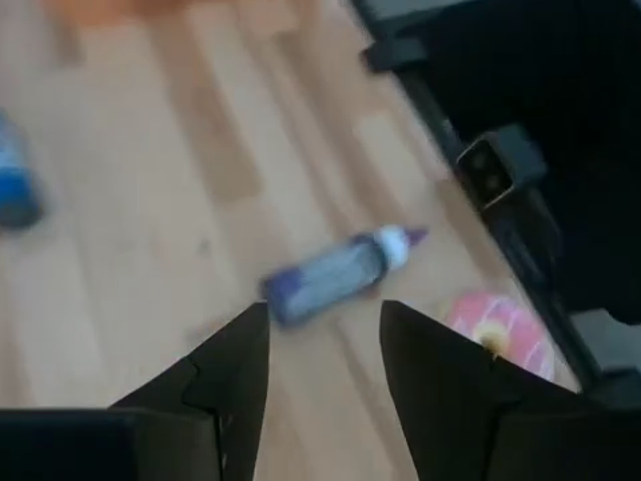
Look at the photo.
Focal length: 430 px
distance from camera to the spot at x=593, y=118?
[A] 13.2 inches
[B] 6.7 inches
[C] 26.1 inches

C

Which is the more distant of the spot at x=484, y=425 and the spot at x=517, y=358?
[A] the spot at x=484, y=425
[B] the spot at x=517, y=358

B

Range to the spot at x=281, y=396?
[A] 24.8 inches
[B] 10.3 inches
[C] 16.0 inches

B

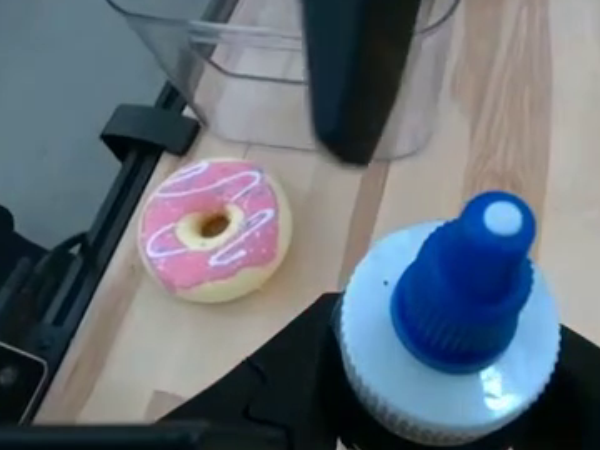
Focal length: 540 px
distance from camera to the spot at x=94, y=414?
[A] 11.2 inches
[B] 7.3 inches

A

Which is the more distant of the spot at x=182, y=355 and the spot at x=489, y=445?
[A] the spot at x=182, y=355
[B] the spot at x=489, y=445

A

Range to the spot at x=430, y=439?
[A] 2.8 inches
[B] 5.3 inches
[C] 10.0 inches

A

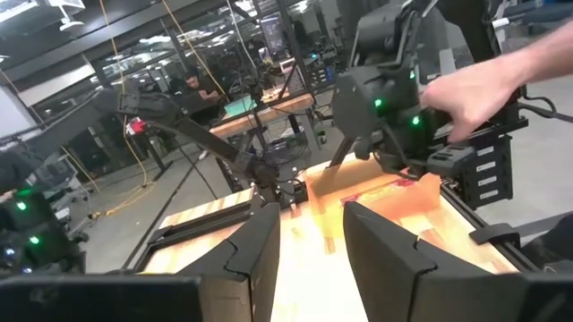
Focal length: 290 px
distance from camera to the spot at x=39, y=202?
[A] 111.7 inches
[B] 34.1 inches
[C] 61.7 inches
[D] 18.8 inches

D

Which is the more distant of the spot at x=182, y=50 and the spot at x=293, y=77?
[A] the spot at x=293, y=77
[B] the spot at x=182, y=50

B

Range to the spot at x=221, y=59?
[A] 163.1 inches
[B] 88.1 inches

A

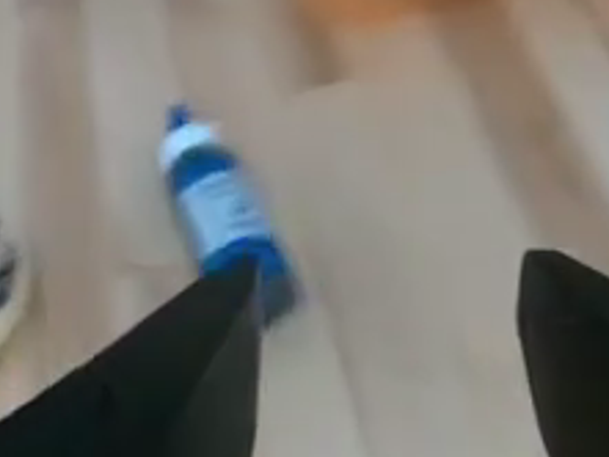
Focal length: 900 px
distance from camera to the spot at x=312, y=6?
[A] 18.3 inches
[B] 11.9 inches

A

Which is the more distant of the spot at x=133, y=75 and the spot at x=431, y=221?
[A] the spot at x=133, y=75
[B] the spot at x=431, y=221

A

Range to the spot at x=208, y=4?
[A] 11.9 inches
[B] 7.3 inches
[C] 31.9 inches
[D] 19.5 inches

D

